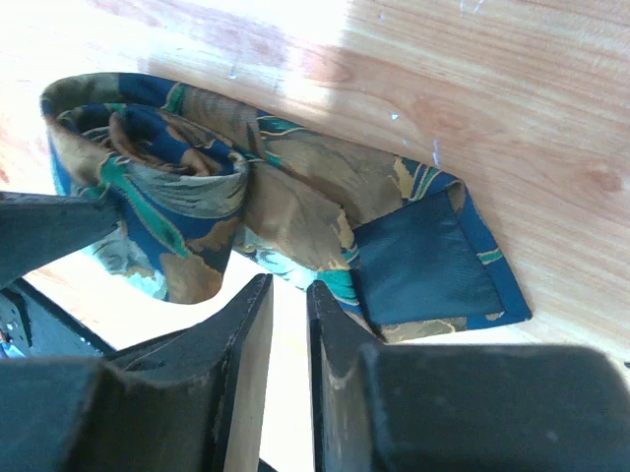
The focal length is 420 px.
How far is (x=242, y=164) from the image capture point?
0.535 feet

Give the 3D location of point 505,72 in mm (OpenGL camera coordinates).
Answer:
(54, 46, -120)

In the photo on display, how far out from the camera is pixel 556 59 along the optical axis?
0.11 m

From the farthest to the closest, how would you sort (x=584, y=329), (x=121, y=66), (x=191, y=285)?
(x=121, y=66) > (x=191, y=285) > (x=584, y=329)

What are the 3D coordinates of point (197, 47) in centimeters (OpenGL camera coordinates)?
(-4.8, 7.7, -17.0)

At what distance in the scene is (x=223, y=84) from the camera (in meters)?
0.17

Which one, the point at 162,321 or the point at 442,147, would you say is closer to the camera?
the point at 442,147

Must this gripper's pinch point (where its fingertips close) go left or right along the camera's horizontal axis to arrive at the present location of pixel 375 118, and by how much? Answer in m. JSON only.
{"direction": "right", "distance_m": 0.030}

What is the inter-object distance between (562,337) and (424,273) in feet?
0.17

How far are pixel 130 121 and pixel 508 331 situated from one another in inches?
6.69

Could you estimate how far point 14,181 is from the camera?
0.31 meters

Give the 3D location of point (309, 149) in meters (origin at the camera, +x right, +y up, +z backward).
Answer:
(-0.002, 0.031, -0.154)

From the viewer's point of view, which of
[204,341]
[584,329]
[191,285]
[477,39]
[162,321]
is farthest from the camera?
[162,321]

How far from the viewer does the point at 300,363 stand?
8.87 inches

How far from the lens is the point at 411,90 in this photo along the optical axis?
13.5 centimetres

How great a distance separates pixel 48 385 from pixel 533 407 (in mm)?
37

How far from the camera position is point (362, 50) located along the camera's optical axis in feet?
0.45

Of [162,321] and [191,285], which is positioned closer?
[191,285]

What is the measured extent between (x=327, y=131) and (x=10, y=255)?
0.12 m

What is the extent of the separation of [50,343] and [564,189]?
45.9cm

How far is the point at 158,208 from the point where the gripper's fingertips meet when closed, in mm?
54

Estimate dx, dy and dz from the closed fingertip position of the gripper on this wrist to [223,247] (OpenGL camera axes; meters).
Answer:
(-0.027, 0.013, -0.020)

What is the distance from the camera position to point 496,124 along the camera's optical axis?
12.7 centimetres

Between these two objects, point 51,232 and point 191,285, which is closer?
point 51,232

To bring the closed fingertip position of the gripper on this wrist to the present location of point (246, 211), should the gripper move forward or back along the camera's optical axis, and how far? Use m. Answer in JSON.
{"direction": "forward", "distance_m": 0.027}

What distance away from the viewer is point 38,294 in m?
0.39
